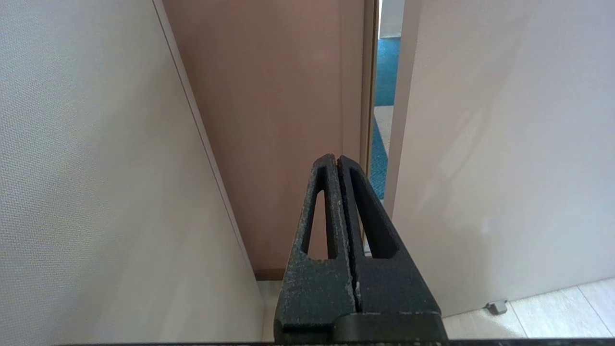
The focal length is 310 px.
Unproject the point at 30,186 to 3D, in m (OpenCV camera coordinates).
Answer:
(-0.204, 0.010, 0.228)

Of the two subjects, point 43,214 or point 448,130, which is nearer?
point 43,214

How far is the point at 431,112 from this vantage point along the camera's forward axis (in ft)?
1.572

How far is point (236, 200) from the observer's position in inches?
30.52

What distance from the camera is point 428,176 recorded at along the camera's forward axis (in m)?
0.558

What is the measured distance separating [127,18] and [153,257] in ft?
0.946

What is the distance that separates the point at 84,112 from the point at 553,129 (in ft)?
2.190

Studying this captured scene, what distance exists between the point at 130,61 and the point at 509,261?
90.3 cm

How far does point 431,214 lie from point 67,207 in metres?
0.583

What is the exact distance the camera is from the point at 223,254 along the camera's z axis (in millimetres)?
603

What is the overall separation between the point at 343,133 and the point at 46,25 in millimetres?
507

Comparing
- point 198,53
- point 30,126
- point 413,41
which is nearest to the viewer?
point 30,126

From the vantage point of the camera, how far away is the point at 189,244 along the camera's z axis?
18.23 inches

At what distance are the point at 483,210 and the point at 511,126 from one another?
0.204 m

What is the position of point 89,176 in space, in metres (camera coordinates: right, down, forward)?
(-0.201, 0.003, 0.286)

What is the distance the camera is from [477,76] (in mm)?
446

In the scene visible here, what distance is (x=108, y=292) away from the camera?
289mm

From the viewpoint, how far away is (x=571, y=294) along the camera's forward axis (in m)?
0.896

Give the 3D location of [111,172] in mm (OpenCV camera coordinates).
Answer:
(-199, -2, 315)

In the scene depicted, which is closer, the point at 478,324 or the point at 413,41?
the point at 413,41

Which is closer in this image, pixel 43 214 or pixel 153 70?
pixel 43 214

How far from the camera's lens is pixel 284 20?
1.742 feet

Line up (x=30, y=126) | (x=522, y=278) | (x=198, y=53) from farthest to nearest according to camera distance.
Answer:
(x=522, y=278), (x=198, y=53), (x=30, y=126)
